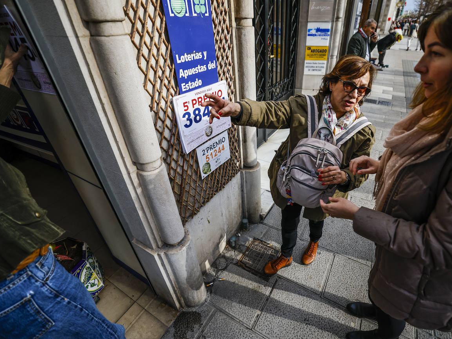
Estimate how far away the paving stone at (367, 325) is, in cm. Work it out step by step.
Endpoints: (359, 324), (377, 324)
Actual size ≈ 16.4 cm
Apparent size = 377 − 359 = 18 px
Focal length ≈ 250 px
Distance = focal length × actual size ÷ apparent size = 250 × 16.4 ÷ 18 = 227.8 cm
